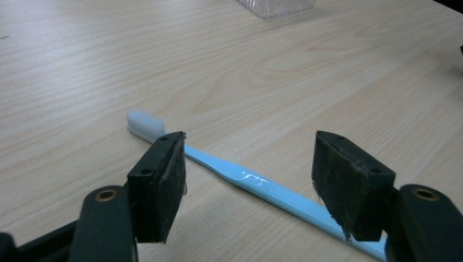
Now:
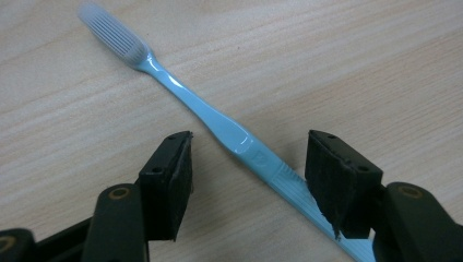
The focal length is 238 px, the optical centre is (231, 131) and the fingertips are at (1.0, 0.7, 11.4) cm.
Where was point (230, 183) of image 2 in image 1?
[237, 212]
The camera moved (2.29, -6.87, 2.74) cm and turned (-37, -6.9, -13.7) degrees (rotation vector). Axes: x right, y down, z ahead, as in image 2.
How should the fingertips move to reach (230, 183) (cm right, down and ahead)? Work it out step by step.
Match in image 1: (237, 212)
Lens distortion: small
Without the rotation = (237, 212) rotated by (37, 6.9, 13.7) degrees = (266, 57)
Shift in y = 57 − 183 = -126 px
Pixels from centre = 57 − 131 = -74 px
Depth = (focal length × move down − pixels from centre × move ahead) / shift = (238 × (-6.87) − (-74) × 2.74) / (-126) = (-1635.06 − (-202.76)) / (-126) = -1432.3 / (-126) = 11.4 cm
Right of the camera = (x − centre x) × depth / focal length = (230 − 231) × 11.4 / 238 = 0.0 cm
Down from the camera = (y − centre y) × depth / focal length = (183 − 131) × 11.4 / 238 = 2.5 cm
Offset = (right, down, depth) − fingertips = (0.0, 2.5, 11.4) − (1.0, 0.7, 11.4) = (-1.0, 1.8, 0.0) cm
Between the fingers? maybe
